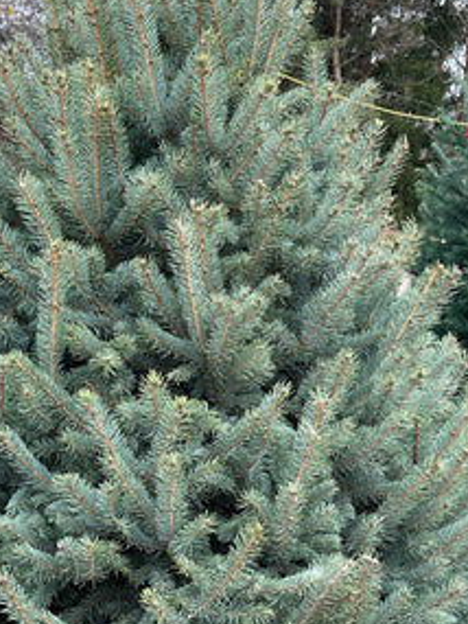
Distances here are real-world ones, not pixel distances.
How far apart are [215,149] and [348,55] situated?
2692 centimetres

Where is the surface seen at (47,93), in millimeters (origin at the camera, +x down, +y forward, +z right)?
(-443, 2151, -383)

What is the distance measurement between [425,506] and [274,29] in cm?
105

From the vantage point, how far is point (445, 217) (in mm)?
4831

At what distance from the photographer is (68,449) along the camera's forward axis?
75.2 inches

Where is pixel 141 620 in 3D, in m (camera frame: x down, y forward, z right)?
(0.55, 1.83, -0.17)

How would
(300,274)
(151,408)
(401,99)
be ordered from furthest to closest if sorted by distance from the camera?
(401,99)
(300,274)
(151,408)

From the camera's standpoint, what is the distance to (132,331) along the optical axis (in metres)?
2.02

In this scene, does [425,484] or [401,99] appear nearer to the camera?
[425,484]

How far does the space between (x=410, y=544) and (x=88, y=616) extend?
647mm

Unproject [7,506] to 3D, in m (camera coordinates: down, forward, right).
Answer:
(0.37, 1.92, -0.43)

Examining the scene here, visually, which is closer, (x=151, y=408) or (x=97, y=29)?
(x=151, y=408)

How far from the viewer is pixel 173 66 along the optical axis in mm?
2261

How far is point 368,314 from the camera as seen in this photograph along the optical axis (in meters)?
2.20

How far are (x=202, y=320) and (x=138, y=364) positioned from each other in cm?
18

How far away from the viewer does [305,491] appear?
1.87 metres

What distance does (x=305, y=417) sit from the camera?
74.4 inches

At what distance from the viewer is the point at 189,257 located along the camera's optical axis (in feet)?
6.18

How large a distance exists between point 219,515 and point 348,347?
429 millimetres

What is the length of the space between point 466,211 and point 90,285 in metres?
3.05

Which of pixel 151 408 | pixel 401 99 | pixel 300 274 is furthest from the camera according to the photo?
pixel 401 99

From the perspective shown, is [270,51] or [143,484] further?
[270,51]

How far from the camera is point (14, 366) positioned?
1.87 m
